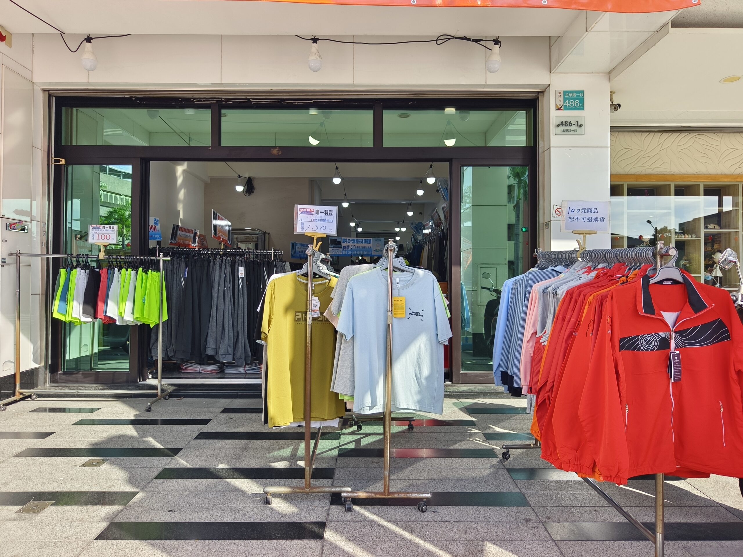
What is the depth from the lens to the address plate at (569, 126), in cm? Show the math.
Edge pixels: (554, 125), (584, 125)
Physical span across the view ≈ 26.7 cm
Apparent span = 584 - 554 = 30 px
Focal length ≈ 490 px
Depth = focal length * physical span / apparent span = 490 * 26.7 / 30 = 436.1 cm
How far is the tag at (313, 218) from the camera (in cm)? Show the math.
Edge pixels: (294, 220), (337, 220)
Physical span across the view ≈ 23.6 cm
Apparent span = 337 - 294 = 43 px
Depth = focal length * physical span / apparent span = 490 * 23.6 / 43 = 268.9 cm
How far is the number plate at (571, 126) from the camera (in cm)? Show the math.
Edge pixels: (554, 125), (584, 125)
Physical span across the view ≈ 26.7 cm
Apparent span = 584 - 554 = 30 px
Depth = focal length * physical span / apparent span = 490 * 26.7 / 30 = 436.1 cm
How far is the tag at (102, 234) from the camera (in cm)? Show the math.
Edge pixels: (88, 234), (117, 234)
Physical span across the view ≈ 24.1 cm
Apparent span = 117 - 88 = 29 px
Depth = focal length * physical span / apparent span = 490 * 24.1 / 29 = 407.2 cm
